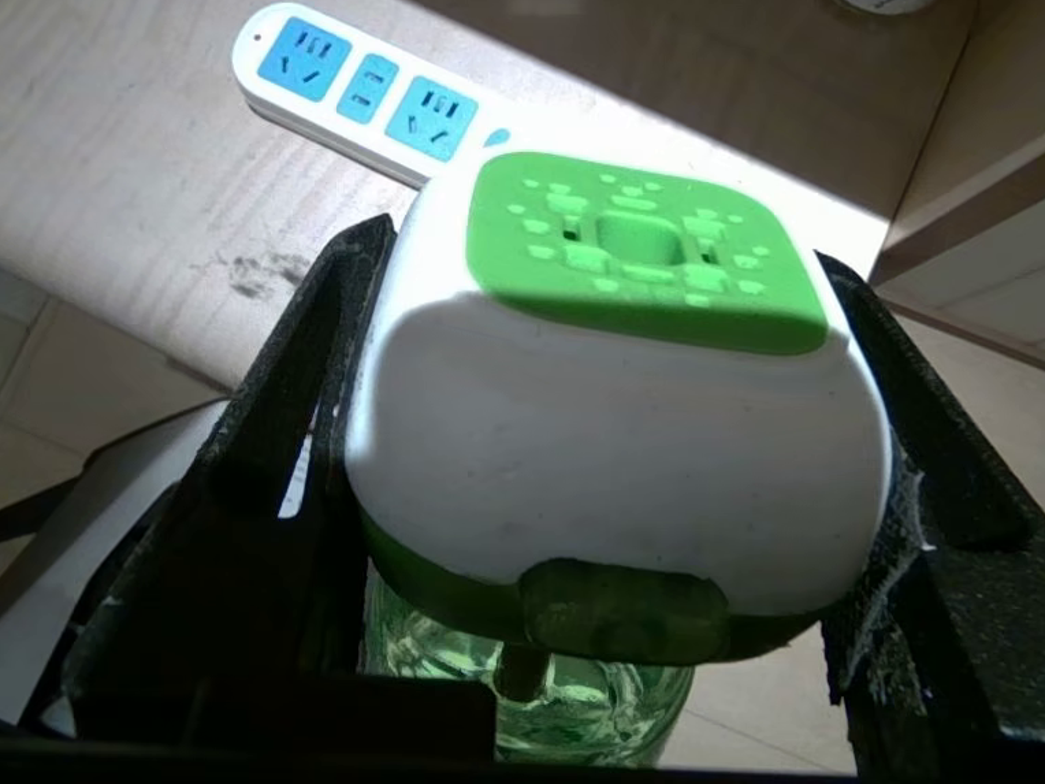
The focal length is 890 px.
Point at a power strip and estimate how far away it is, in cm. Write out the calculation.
Pixel: (331, 81)
Edges: (343, 152), (393, 45)
Size in pixels = sqrt((393 - 343)^2 + (152 - 45)^2) = 118 px
True size: about 5.6 cm
Distance from the camera = focal length * true size / size in pixels = 890 * 5.6 / 118 = 42.2 cm
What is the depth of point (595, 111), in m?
0.431
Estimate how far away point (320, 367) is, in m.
0.087
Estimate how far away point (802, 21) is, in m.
0.444
